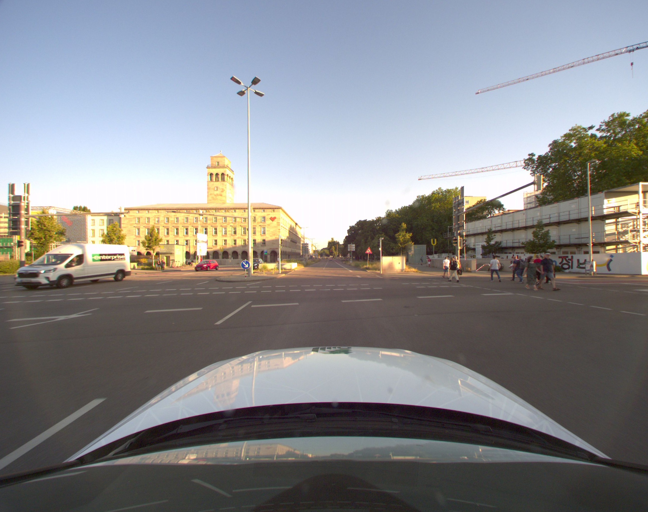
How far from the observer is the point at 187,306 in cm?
825

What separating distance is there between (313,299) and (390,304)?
2.90 metres

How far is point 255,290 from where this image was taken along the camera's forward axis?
11.9 m

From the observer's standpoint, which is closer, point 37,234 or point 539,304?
point 539,304

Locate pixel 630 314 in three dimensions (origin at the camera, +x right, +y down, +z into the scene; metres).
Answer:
(7.86, 1.54, 6.31)

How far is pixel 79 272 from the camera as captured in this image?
15.0m

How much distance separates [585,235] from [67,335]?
138 ft

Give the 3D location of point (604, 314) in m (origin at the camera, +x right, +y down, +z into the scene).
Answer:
(7.12, 1.53, 6.25)

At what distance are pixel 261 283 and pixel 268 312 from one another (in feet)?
28.2

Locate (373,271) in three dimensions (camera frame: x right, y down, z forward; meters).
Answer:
(5.12, 1.95, 27.83)

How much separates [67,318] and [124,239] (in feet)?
103

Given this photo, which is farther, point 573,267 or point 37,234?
point 573,267

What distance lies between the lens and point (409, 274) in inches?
992

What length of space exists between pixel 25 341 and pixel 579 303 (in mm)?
14620

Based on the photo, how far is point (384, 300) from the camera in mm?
8754

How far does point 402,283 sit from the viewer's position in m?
15.7

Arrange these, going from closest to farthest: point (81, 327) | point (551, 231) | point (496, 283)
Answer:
point (81, 327), point (496, 283), point (551, 231)

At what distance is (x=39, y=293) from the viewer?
13.1m

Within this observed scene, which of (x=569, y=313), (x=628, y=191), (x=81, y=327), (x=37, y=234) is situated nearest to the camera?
(x=81, y=327)

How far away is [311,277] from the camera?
20597mm

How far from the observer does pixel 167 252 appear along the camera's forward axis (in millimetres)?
43900

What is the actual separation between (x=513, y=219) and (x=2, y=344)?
4972 centimetres
